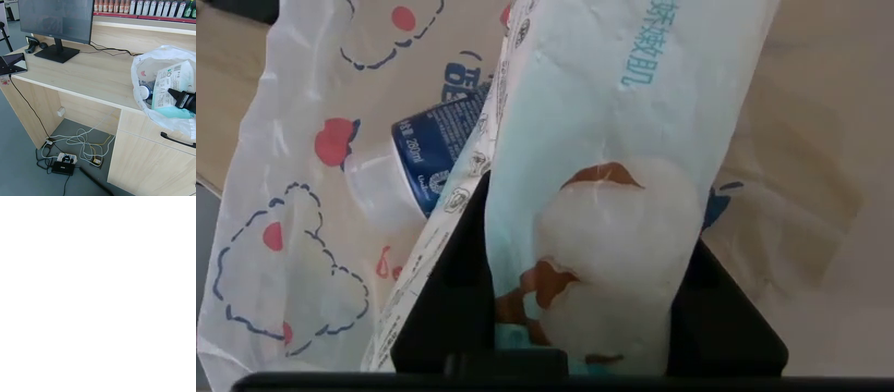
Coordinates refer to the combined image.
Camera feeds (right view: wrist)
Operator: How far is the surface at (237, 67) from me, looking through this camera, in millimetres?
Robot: Estimated at 403 millimetres.
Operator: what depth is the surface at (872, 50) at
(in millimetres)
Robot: Estimated at 202 millimetres.
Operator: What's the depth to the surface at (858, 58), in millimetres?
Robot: I'd say 201 millimetres.
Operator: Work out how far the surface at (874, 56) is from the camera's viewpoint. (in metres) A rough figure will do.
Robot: It's 0.20 metres away.
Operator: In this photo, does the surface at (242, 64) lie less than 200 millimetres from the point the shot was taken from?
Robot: no
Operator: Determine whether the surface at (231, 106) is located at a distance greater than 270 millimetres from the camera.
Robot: yes
